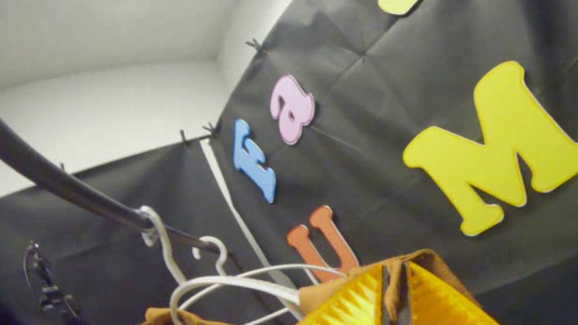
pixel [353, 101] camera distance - 78.6 centimeters
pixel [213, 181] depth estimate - 137.2 centimeters
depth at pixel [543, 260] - 41.6 centimeters
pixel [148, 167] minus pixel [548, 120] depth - 90.8 centimeters
